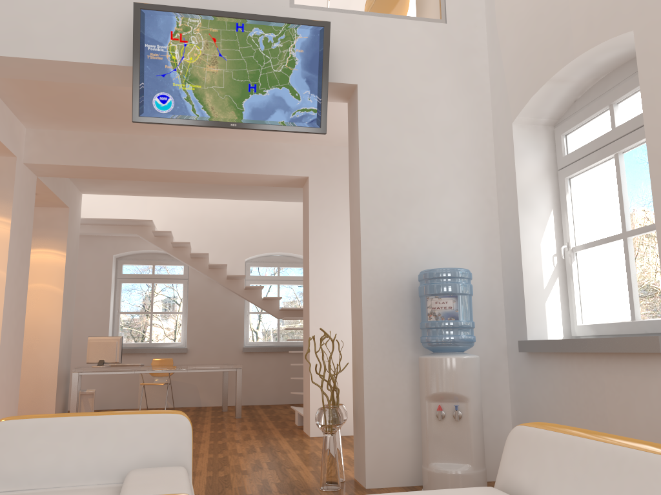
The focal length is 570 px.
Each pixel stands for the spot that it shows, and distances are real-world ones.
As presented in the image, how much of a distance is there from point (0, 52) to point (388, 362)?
3.50 metres

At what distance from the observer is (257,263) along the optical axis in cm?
1084

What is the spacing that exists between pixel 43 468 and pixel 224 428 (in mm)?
4758

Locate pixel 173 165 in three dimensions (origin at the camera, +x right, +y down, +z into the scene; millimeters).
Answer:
(-1791, -942, 6550)

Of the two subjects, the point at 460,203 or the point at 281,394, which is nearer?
the point at 460,203

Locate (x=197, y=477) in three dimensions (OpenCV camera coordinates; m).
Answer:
(-1.01, 1.75, 4.35)

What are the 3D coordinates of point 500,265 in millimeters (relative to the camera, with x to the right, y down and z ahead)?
(1318, 143, 4435)

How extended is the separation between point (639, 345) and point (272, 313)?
24.1 ft

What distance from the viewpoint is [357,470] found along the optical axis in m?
4.18

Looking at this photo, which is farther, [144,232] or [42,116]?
[144,232]

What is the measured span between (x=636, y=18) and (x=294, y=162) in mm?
4315

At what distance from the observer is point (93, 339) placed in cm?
808

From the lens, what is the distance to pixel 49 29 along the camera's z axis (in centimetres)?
408

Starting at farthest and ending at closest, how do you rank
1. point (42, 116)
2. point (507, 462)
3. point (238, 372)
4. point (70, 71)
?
1. point (238, 372)
2. point (42, 116)
3. point (70, 71)
4. point (507, 462)

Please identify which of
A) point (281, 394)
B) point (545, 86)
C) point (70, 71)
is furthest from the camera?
point (281, 394)

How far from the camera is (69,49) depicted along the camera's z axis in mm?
4085

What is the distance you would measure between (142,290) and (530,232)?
31.5ft

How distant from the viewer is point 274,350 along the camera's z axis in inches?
402

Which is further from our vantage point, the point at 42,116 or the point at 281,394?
the point at 281,394

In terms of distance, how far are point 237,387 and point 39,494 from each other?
19.1 ft

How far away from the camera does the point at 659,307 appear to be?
5.66 meters

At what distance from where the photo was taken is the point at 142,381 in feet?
32.1

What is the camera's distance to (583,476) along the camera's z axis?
71.4 inches
